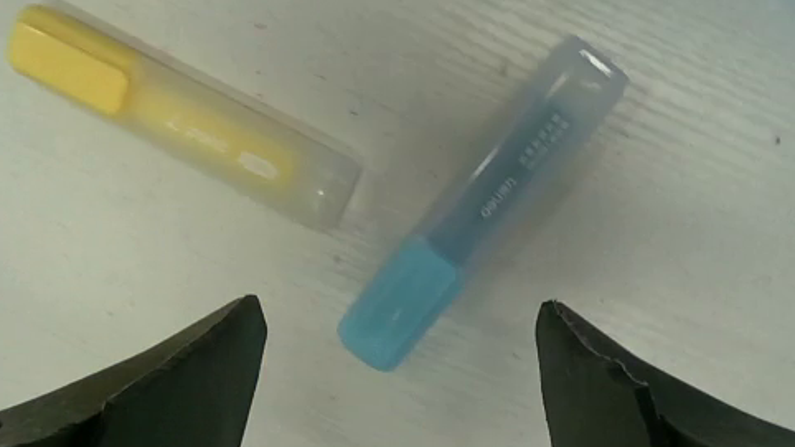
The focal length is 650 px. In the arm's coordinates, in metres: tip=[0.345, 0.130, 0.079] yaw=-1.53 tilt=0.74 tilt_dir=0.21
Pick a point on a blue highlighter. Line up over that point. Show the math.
Blue highlighter: at (482, 202)
Going straight down, the gripper lands at: (428, 275)
Offset right in the image ≈ 0.016 m
Offset up in the image ≈ 0.022 m
Image right, in the arm's axes = (cos(yaw), sin(yaw)) = (cos(-1.53), sin(-1.53)) = (0.041, -0.999)
Image up, in the arm's axes = (-sin(yaw), cos(yaw)) = (0.999, 0.041)
Move = offset right × image right + offset up × image up = 0.016 × (0.041, -0.999) + 0.022 × (0.999, 0.041) = (0.023, -0.015) m
Goal = tip + move = (0.345, 0.130) + (0.023, -0.015) = (0.368, 0.115) m
Length of the move = √(0.023² + (-0.015)²) = 0.027 m
Lined up before moving (within 0.02 m)? 0.027 ≥ 0.02, so no
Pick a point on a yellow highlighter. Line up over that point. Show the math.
Yellow highlighter: at (178, 112)
Going straight down, the gripper lands at: (428, 275)
Offset right in the image ≈ -0.077 m
Offset up in the image ≈ 0.048 m
Image right, in the arm's axes = (cos(yaw), sin(yaw)) = (cos(-1.53), sin(-1.53)) = (0.041, -0.999)
Image up, in the arm's axes = (-sin(yaw), cos(yaw)) = (0.999, 0.041)
Move = offset right × image right + offset up × image up = -0.077 × (0.041, -0.999) + 0.048 × (0.999, 0.041) = (0.045, 0.079) m
Goal = tip + move = (0.345, 0.130) + (0.045, 0.079) = (0.390, 0.209) m
Length of the move = √(0.045² + 0.079²) = 0.091 m
Lined up before moving (within 0.02 m)? 0.091 ≥ 0.02, so no
